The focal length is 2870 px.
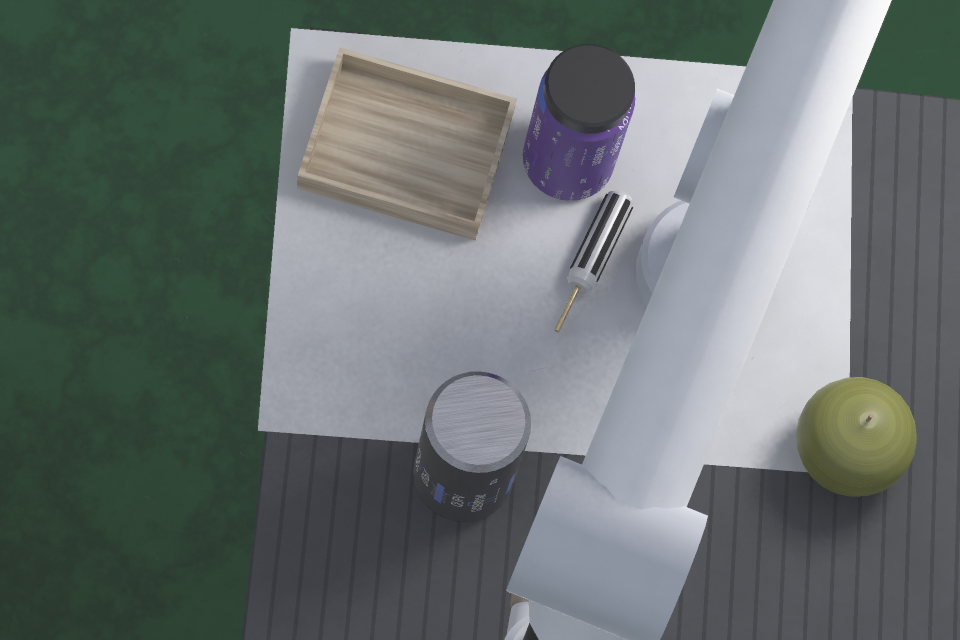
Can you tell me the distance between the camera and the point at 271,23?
2948 millimetres

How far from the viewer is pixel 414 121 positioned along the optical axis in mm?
1969

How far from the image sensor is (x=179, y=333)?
2.828 metres

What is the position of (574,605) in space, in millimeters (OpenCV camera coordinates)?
(46, 138, 1383)

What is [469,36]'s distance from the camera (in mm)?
2962

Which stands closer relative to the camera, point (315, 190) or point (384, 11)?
point (315, 190)

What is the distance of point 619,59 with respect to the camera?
1858mm

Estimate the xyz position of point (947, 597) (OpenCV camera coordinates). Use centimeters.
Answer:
(30.8, 18.3, 189.2)

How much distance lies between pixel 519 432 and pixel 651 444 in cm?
39.3

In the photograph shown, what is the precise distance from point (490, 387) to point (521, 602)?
0.527 ft

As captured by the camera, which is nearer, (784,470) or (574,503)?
(574,503)

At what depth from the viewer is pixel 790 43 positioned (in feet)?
4.686

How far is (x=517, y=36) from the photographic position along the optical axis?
2966 mm

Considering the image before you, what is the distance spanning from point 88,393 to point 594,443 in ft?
4.791

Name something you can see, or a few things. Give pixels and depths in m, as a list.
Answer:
- can [471,446]: 1.770 m
- jar [579,122]: 1.842 m

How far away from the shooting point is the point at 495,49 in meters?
1.995

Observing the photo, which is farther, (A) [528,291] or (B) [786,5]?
(A) [528,291]

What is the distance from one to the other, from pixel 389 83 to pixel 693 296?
0.617m
